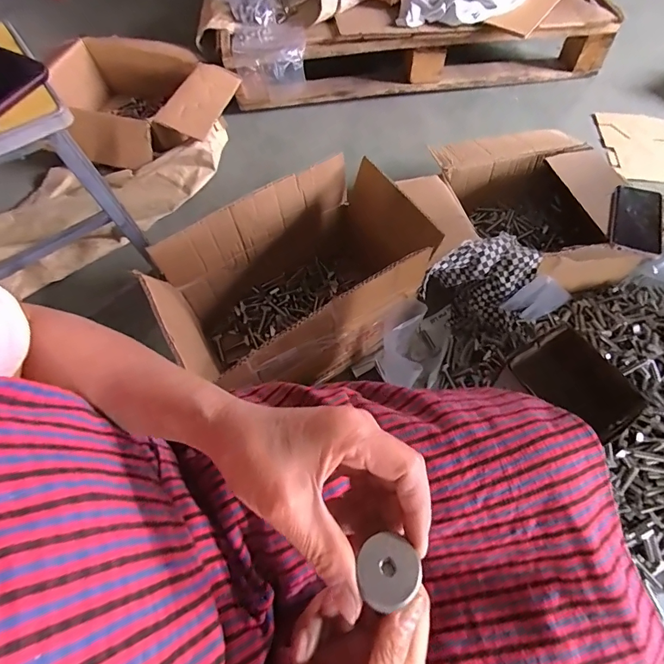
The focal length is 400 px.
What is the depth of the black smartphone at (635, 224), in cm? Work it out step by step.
Opposite edges: (634, 187), (634, 251)
Physical span across the view ≈ 10.8 cm
Apparent span = 251 − 187 = 64 px
Distance = focal length × physical span / apparent span = 400 × 10.8 / 64 = 67.5 cm
